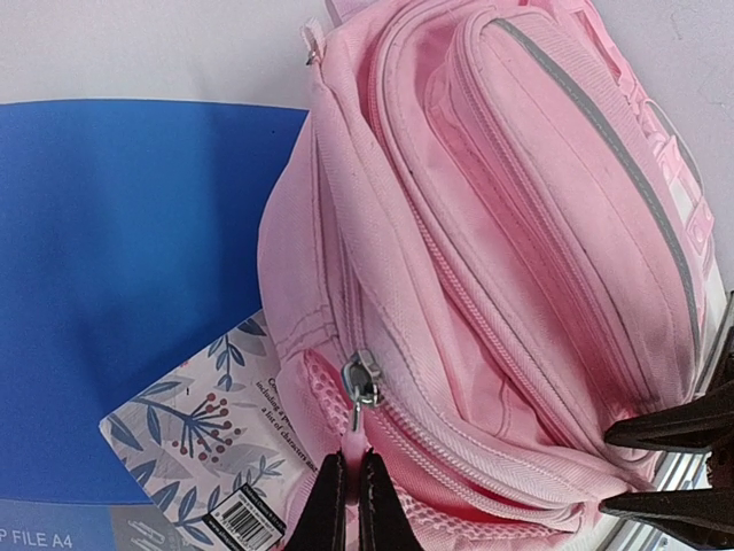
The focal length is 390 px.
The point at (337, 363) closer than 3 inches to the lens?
No
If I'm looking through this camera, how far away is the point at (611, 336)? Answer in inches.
5.0
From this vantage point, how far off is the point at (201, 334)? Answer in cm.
16.1
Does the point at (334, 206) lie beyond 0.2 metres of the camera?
No
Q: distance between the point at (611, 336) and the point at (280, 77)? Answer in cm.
21.9
